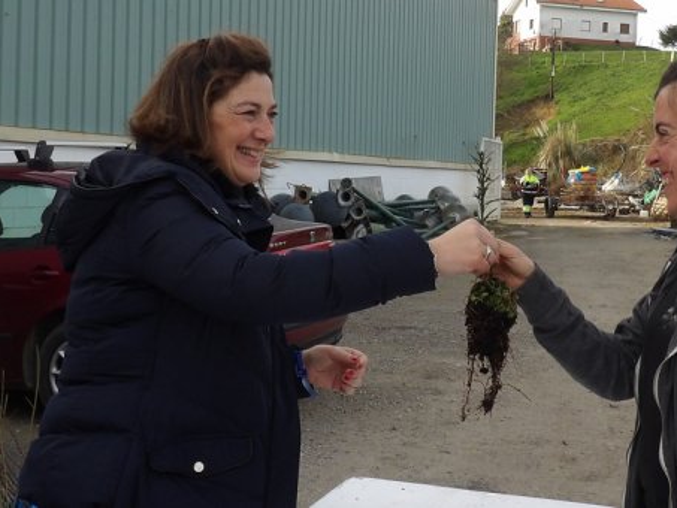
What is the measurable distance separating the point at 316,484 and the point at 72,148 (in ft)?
23.1

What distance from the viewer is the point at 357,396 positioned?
764 centimetres

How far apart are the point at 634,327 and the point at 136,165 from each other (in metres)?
1.32

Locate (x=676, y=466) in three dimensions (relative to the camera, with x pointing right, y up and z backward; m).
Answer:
(0.68, -0.43, -1.97)

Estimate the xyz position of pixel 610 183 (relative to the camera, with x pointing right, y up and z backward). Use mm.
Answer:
(9930, 2595, -35829)

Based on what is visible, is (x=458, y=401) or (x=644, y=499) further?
(x=458, y=401)

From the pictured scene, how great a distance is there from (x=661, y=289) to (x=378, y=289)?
0.80m

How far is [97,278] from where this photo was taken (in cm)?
206

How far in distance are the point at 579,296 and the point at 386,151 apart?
27.8 feet

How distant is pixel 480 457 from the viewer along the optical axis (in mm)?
6174

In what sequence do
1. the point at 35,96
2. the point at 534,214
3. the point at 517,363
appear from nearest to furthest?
the point at 517,363 < the point at 35,96 < the point at 534,214

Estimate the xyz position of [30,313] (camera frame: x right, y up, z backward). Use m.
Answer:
(-2.01, -0.39, -6.64)

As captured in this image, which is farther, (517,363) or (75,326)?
(517,363)

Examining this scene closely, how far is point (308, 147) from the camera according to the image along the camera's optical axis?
59.2 ft

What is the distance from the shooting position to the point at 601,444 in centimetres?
647

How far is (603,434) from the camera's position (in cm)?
671

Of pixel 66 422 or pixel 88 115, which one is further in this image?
pixel 88 115

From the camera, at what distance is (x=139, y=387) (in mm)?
1990

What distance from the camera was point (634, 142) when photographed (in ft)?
159

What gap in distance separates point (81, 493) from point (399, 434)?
191 inches

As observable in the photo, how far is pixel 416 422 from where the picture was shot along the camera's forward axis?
696 centimetres

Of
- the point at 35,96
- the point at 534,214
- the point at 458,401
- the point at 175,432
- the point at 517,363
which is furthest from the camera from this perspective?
the point at 534,214

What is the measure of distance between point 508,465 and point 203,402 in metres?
4.35
